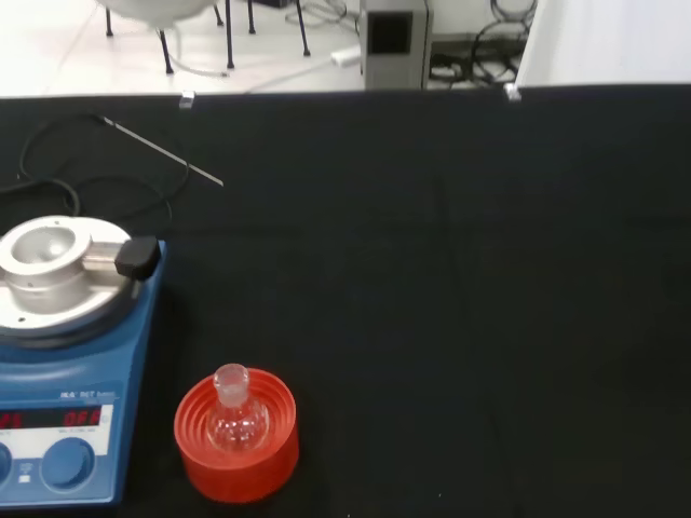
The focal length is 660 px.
Give me the range from the camera to the spot at pixel (292,151). I'd say 88.2 centimeters.
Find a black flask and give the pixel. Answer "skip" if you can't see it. skip
Where in the image can you see a hotplate? Answer "skip" if you can't see it. (53,453)
